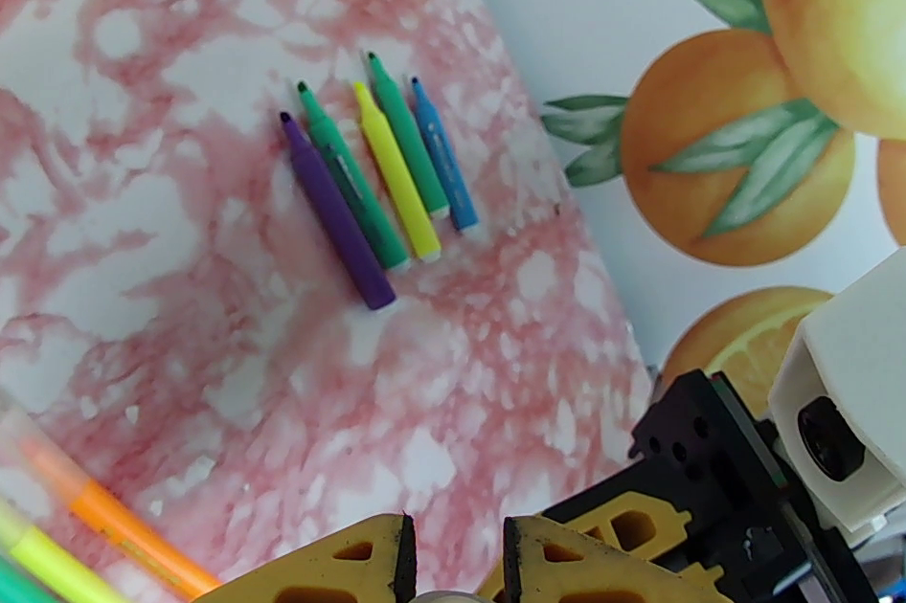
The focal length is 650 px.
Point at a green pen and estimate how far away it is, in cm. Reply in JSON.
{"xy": [381, 235], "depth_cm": 36.5}
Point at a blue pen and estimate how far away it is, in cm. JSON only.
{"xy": [437, 140], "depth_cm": 45.0}
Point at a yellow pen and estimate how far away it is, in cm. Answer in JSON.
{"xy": [416, 221], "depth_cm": 39.9}
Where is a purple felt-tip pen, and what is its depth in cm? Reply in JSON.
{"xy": [334, 214], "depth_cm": 33.8}
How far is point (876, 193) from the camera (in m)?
0.60
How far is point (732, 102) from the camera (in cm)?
64.2
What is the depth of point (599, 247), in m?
0.75
